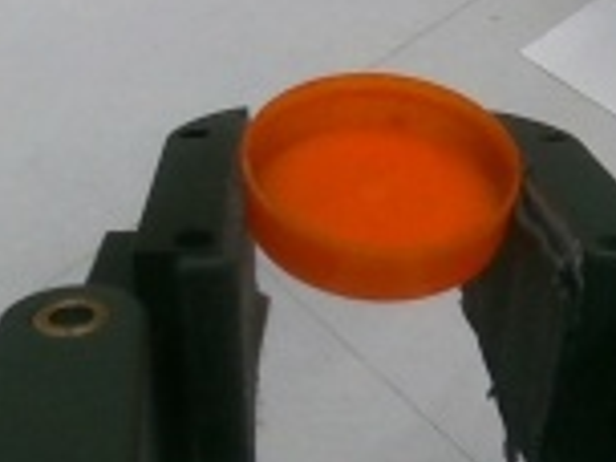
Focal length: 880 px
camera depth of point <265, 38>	22.1 cm
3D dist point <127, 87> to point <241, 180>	12.3 cm
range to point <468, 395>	16.4 cm
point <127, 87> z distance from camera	21.1 cm
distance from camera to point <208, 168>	9.7 cm
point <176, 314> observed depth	8.2 cm
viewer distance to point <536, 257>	8.9 cm
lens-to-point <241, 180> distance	9.6 cm
